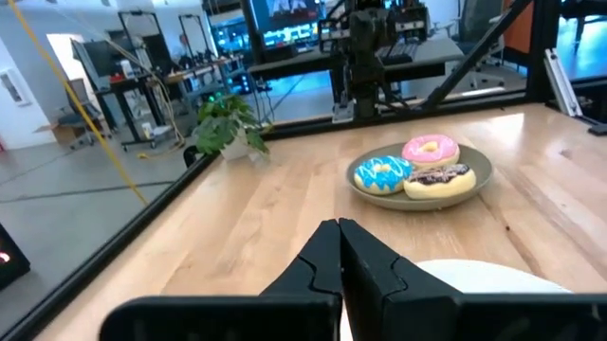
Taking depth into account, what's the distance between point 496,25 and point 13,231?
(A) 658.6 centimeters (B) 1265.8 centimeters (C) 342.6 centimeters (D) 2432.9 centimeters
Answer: (C)
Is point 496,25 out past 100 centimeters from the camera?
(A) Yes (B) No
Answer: (B)
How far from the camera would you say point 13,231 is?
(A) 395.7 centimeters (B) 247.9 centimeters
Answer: (B)
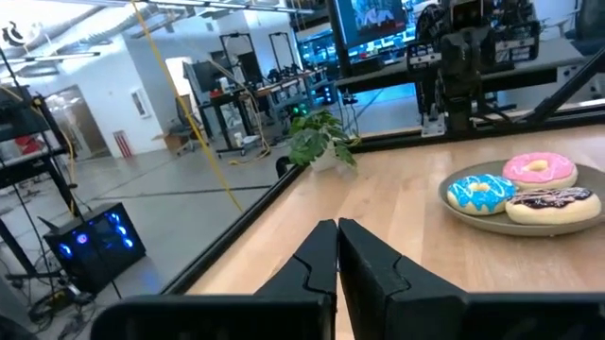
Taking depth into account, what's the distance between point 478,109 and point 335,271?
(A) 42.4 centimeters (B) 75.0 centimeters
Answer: (B)
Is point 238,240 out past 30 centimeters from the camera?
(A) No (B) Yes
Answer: (B)
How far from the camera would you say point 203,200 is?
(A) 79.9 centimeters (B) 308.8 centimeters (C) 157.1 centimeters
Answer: (B)
